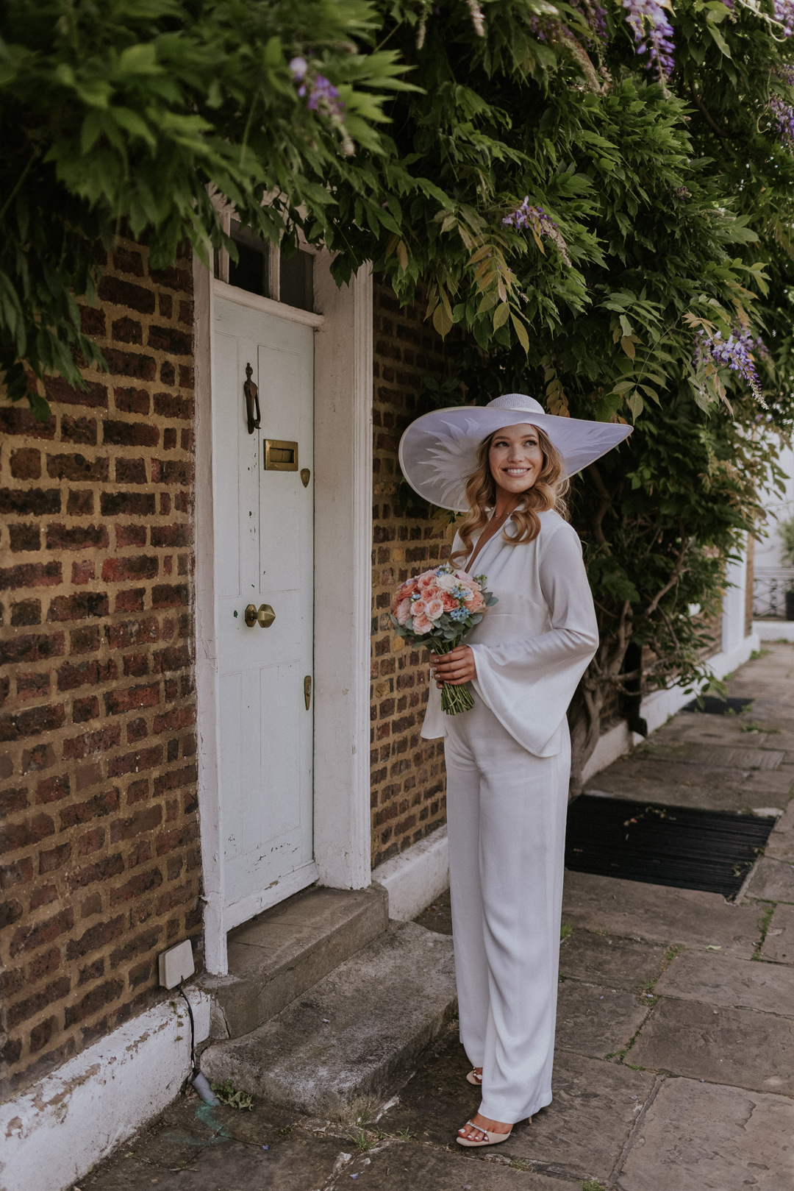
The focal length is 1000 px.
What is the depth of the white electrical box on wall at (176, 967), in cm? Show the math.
Opposite edges: (189, 939), (161, 986)
Physical span ≈ 17.0 cm
Span in pixels = √((189 - 161)² + (986 - 939)²) = 55 px
Depth = focal length · physical span / span in pixels = 1000 · 17.0 / 55 = 309.1 cm
